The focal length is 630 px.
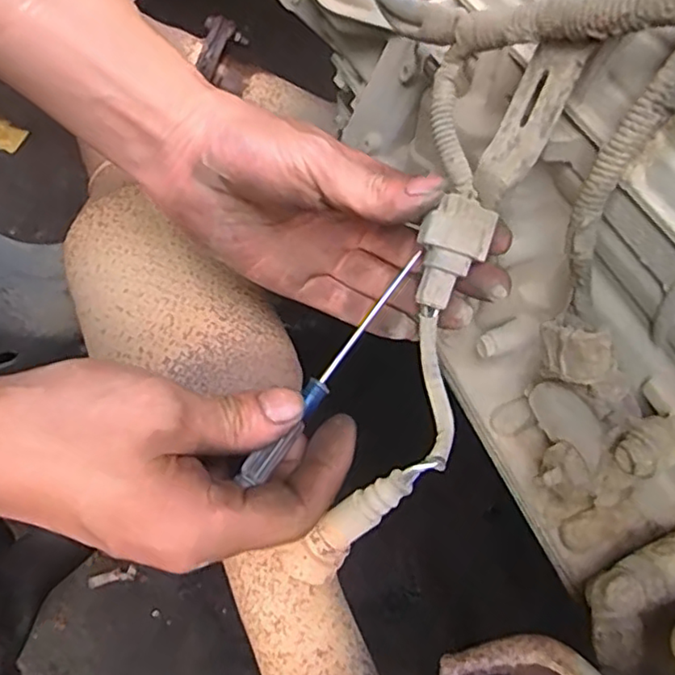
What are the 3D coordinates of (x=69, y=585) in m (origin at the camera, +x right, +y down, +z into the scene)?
(-0.308, 0.285, 0.727)

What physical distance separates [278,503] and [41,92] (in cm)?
20.5

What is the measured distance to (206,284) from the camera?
1.145ft

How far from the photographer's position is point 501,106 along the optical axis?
1.087 feet

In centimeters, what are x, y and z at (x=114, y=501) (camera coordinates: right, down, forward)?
(-7.3, 5.4, 20.7)

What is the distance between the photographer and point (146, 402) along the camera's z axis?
0.703 feet

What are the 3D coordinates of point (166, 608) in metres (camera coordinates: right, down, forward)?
(-0.195, 0.309, 0.721)

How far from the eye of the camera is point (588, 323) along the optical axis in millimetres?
270

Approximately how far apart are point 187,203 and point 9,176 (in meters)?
1.00

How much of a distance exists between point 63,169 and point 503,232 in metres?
1.07

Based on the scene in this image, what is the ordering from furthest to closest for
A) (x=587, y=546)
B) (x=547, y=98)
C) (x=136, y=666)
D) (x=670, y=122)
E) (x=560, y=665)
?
(x=136, y=666)
(x=587, y=546)
(x=547, y=98)
(x=670, y=122)
(x=560, y=665)

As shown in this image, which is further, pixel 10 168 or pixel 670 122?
pixel 10 168

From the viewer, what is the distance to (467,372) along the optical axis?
355mm

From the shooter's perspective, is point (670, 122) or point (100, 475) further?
point (670, 122)

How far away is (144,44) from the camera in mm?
278

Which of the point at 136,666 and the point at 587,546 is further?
the point at 136,666

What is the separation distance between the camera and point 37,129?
1.17 m

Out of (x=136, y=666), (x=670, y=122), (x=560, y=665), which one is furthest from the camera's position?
(x=136, y=666)

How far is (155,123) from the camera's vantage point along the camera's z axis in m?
0.28

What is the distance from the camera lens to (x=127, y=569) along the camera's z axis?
2.423ft

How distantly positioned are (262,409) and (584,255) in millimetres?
147

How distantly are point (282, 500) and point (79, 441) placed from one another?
0.07m

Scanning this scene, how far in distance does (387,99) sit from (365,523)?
11.35 inches
